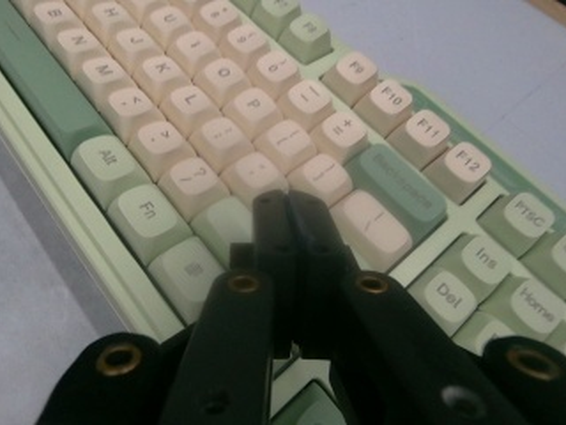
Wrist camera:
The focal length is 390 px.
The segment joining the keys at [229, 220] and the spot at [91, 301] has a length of 0.05 m.
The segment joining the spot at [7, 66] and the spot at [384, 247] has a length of 0.15 m.
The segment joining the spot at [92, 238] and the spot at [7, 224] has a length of 0.04 m.
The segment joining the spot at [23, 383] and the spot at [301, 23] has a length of 0.17 m.
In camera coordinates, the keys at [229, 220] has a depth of 0.12 m.
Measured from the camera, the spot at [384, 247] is 0.12 m away.
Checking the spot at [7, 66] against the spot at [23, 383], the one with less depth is the spot at [23, 383].
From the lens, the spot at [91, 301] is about 0.12 m away.
